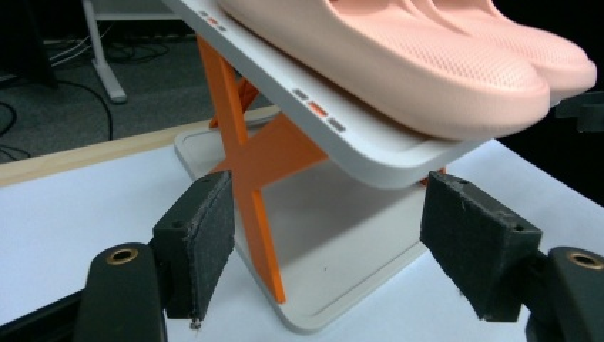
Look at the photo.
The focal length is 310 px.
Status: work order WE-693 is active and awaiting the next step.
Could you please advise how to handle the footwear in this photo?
Grip gently and lift straight up
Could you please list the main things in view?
Slippers, a small rack, gripper fingers, cables
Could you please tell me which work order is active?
The active work order is WE-693.
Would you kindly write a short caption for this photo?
A gripper reaches toward a small grey and orange rack holding pale pink slippers.
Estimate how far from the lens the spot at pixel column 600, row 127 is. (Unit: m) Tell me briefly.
The spot at pixel column 600, row 127 lies at roughly 0.277 m from the camera.
